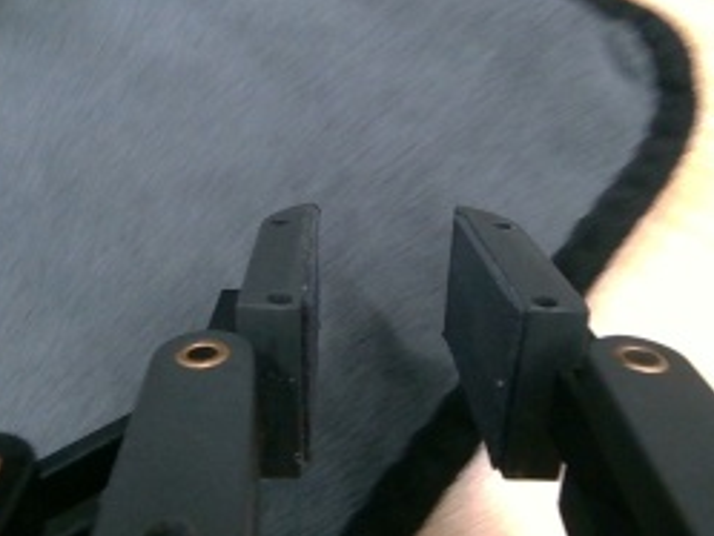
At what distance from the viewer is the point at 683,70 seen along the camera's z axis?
0.524ft

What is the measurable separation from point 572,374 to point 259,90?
0.347 feet

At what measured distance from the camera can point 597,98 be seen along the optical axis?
0.475 ft

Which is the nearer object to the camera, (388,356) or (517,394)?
(517,394)

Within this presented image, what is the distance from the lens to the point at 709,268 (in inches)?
5.56

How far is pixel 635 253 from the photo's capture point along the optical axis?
13.9 centimetres

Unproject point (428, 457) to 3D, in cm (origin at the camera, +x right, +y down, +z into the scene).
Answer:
(1.1, 2.8, 9.5)

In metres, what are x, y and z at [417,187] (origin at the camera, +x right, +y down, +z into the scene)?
(0.012, -0.017, 0.128)

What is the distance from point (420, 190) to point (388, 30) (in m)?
0.057

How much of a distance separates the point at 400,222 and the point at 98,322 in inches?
2.31

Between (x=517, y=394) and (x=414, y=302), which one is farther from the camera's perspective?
(x=414, y=302)

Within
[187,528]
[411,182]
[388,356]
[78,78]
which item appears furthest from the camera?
[78,78]

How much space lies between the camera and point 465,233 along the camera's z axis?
0.091 m

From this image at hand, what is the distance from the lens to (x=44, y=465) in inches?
2.45

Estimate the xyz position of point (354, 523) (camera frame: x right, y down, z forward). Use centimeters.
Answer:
(0.0, 3.6, 9.1)

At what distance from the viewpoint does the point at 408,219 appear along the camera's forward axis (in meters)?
0.123

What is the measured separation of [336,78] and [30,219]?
7.7 centimetres

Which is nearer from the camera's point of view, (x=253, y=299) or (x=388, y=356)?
(x=253, y=299)

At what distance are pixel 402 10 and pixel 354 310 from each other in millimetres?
94

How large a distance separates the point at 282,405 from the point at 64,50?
131mm

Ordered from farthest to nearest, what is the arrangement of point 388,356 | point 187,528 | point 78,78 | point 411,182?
point 78,78 → point 411,182 → point 388,356 → point 187,528

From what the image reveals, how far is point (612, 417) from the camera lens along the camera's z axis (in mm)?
64

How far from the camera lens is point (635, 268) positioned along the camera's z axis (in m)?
0.137
